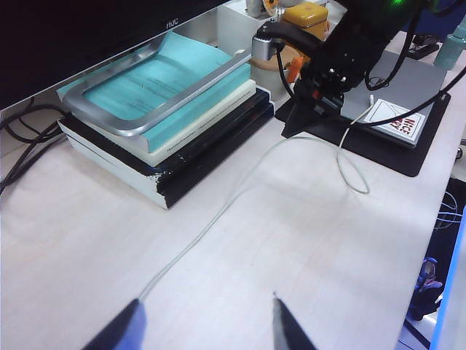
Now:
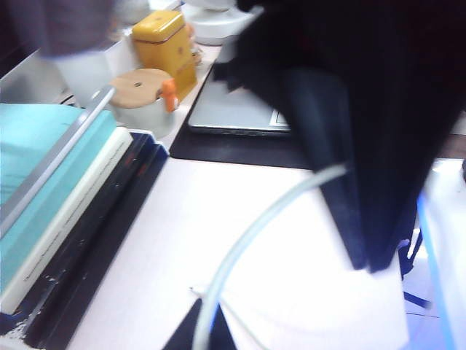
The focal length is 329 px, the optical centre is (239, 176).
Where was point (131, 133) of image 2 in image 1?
[256, 88]
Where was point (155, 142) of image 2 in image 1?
[269, 101]
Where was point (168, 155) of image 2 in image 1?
[274, 115]
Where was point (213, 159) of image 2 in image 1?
[307, 130]
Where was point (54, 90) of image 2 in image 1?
[205, 38]
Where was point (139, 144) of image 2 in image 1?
[259, 97]
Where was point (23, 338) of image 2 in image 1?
[157, 183]
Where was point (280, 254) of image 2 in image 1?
[335, 211]
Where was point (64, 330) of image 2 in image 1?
[176, 192]
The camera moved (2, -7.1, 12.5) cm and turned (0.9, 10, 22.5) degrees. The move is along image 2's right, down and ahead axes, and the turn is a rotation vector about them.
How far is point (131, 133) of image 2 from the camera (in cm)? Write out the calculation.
In image 1: (256, 88)
Lens distortion: small
Without the rotation = (256, 88) rotated by (-0.9, -10, -22.5) degrees = (165, 104)
Shift in x = 165 - 131 = 34 px
Pixels from centre = 165 - 239 = -74 px
Depth = (focal length * move right - pixels from centre * move ahead) / shift = (329 * 2 - (-74) * 12.5) / 34 = (658 - (-925)) / 34 = 1583 / 34 = 46.6 cm
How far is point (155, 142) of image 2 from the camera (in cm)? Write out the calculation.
In image 1: (269, 101)
Lens distortion: small
Without the rotation = (269, 101) rotated by (-0.9, -10, -22.5) degrees = (183, 111)
Shift in y = 111 - 142 = -31 px
Pixels from centre = 111 - 176 = -65 px
Depth = (focal length * move down - pixels from centre * move ahead) / shift = (329 * (-7.1) - (-65) * 12.5) / (-31) = (-2335.9 - (-812.5)) / (-31) = -1523.4 / (-31) = 49.1 cm
